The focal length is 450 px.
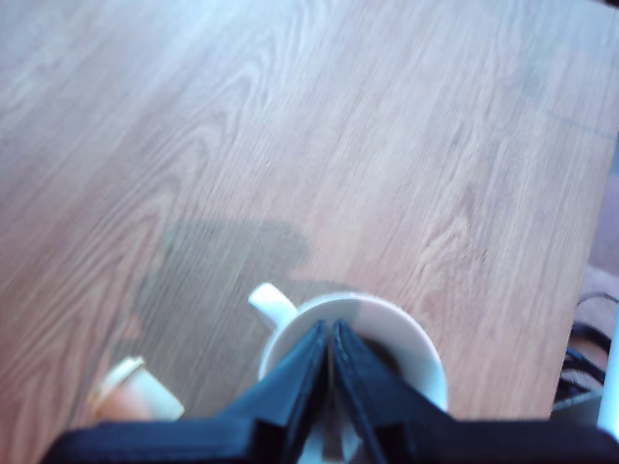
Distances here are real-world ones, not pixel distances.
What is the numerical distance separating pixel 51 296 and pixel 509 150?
0.334 metres

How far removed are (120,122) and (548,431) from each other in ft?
1.148

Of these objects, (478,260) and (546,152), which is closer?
(478,260)

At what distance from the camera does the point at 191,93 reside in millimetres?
352

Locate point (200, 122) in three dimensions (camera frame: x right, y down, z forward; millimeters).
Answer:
(-83, -84, 341)

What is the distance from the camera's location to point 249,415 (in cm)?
8.1

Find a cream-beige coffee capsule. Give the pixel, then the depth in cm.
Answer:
[137,388], 24.1 cm

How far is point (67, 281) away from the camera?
288 mm

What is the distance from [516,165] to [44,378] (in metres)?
0.344

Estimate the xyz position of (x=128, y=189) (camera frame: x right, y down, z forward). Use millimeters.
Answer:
(-128, -30, 316)

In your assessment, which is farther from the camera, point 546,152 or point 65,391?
point 546,152

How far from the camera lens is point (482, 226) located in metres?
0.311

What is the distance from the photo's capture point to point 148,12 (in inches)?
15.21

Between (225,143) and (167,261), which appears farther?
(225,143)

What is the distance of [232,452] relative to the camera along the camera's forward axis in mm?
53

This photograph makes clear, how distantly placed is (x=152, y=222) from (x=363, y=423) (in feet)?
0.841

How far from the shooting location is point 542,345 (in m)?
0.279

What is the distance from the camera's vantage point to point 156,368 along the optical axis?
10.55 inches
